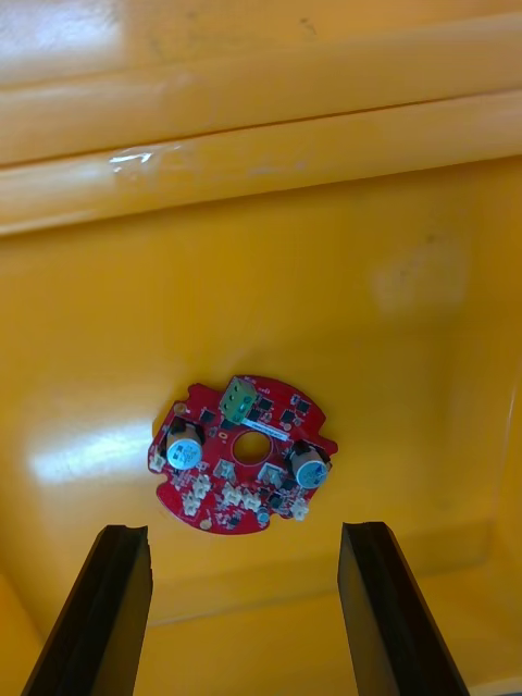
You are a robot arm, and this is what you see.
(1) How much more depth does the point at <40, 286> have than the point at <444, 73>? (Unit: cm)
Solution: 7.6 centimetres
(2) Depth difference? the point at <216, 629> vs. the point at <291, 448>. (Unit: cm)
Solution: 6.8 centimetres
(3) the depth at the point at <273, 531>? (Unit: cm)
Solution: 25.3 centimetres
(4) Which is the closer of the two, the point at <76, 194> or the point at <198, 585>?
Solution: the point at <76, 194>
(5) Can you measure the point at <444, 73> to the point at <273, 531>? (Unit: cm)
Solution: 23.7 centimetres
(6) how far between the point at <40, 286> and the point at <76, 194>
(Unit: cm)
Solution: 8.6 centimetres
